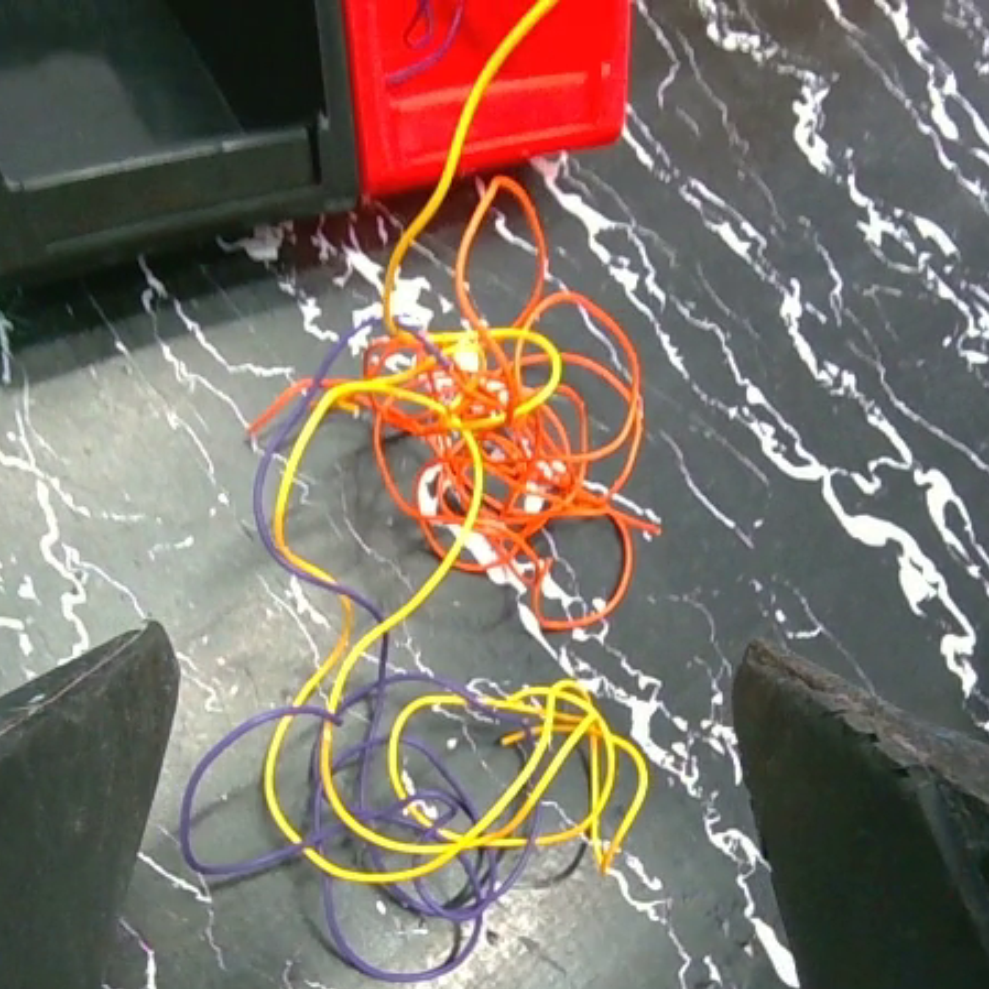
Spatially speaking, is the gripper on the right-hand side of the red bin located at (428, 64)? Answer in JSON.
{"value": true}
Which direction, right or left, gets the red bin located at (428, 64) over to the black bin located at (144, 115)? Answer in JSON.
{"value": "left"}
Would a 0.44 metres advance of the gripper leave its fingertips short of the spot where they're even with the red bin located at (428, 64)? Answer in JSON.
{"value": false}
